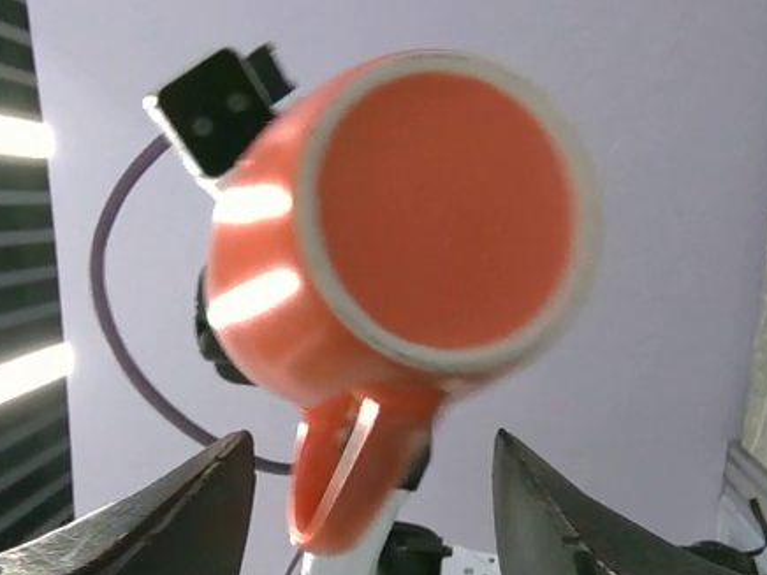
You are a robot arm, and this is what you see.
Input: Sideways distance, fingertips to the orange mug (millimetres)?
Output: 7 millimetres right
